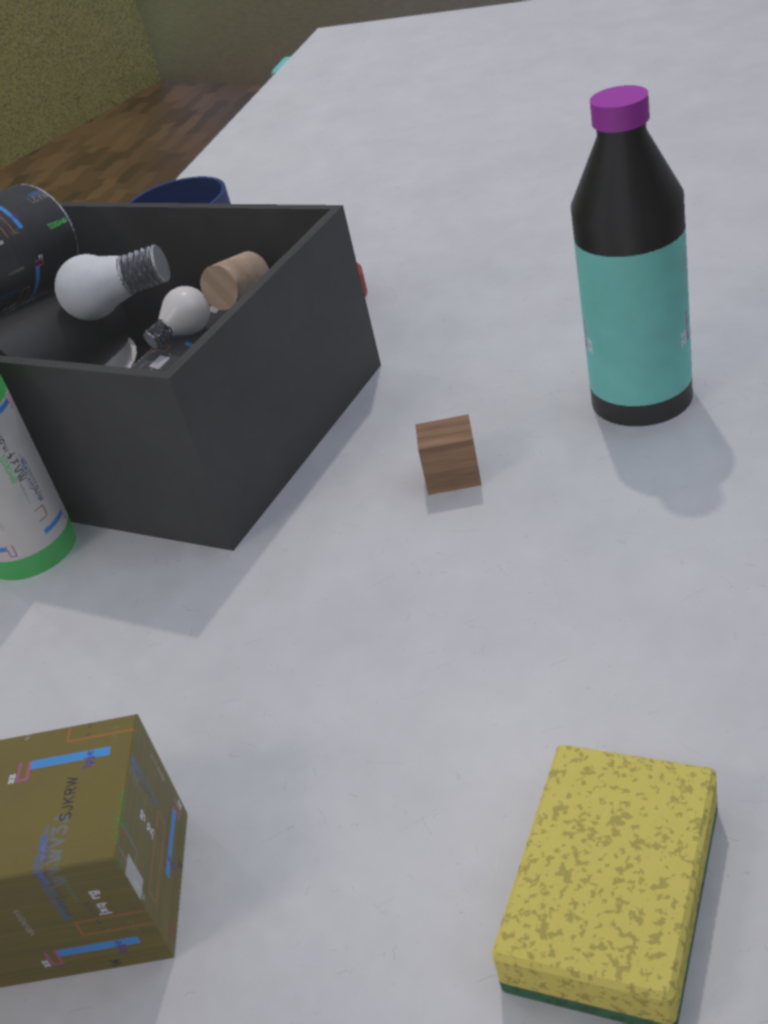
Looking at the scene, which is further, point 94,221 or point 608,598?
point 94,221

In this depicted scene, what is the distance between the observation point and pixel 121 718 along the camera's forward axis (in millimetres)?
479

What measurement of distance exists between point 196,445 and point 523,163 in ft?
1.748

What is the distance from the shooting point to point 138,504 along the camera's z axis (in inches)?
26.80

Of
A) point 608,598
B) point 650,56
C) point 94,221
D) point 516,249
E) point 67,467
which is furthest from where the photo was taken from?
point 650,56

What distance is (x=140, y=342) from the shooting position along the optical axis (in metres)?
0.885

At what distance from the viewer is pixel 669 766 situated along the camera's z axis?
459mm

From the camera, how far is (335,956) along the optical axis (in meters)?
0.453

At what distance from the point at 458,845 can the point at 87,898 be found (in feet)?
0.496

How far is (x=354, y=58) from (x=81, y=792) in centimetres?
112.2

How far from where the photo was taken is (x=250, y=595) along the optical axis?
2.082ft

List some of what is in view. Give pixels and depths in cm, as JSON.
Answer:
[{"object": "block", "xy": [448, 454], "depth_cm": 65.5}, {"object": "sponge", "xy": [610, 886], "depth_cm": 42.4}]

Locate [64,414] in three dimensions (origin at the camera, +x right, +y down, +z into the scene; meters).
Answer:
(-0.183, -0.056, 0.656)

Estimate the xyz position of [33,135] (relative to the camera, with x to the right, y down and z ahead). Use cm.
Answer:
(-122.4, -131.4, 399.8)

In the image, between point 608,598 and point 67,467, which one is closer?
point 608,598

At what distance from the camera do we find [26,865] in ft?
1.408

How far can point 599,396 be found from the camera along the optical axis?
687 millimetres

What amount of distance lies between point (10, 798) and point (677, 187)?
0.447 meters
